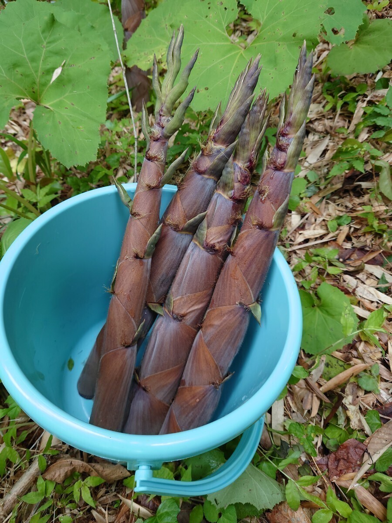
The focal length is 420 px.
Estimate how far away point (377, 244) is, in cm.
66.3
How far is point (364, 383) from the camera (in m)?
0.55
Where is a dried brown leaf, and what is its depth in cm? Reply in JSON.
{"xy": [86, 468], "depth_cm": 49.0}
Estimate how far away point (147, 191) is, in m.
0.44
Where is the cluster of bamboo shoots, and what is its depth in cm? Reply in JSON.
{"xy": [194, 256], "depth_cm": 43.3}
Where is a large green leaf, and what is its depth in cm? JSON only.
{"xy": [250, 491], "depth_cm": 46.1}
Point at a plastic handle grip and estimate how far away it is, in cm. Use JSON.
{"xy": [210, 480], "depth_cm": 40.2}
